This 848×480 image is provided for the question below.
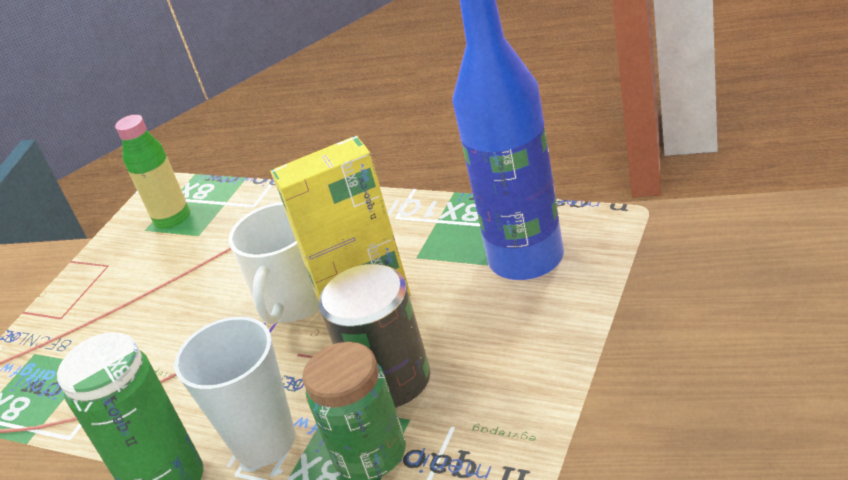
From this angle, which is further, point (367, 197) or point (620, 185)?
point (620, 185)

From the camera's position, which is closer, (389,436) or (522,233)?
(389,436)

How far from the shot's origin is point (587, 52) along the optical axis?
3165mm

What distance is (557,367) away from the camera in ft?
2.828

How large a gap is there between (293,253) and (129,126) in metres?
0.282

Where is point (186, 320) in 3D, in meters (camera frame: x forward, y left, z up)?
(1.018, 0.242, -0.082)

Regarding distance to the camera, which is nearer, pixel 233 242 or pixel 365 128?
pixel 233 242

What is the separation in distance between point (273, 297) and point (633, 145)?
5.379ft

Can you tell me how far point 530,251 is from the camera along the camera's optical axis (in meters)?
0.938

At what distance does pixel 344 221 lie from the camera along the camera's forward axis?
89.9 cm

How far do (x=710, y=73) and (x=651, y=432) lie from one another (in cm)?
185.5

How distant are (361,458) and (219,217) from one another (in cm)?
45.9

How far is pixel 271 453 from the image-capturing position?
0.836 m

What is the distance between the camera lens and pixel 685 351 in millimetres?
847

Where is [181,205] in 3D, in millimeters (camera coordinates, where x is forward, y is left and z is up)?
(1154, 280, 40)

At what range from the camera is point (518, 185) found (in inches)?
35.08

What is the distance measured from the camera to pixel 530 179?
35.12 inches
